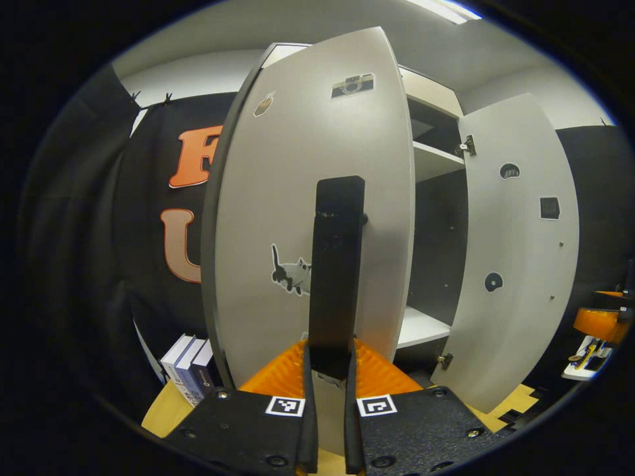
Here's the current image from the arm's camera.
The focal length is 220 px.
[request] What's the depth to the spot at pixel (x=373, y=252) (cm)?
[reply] 10.9 cm
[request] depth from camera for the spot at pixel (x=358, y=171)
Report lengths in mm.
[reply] 112 mm
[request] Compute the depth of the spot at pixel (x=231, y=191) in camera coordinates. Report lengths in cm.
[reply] 15.8 cm
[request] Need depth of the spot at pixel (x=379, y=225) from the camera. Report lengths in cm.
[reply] 10.7 cm
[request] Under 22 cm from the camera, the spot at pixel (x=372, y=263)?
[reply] yep
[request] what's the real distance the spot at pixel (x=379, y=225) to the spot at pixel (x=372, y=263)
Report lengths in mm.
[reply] 23 mm
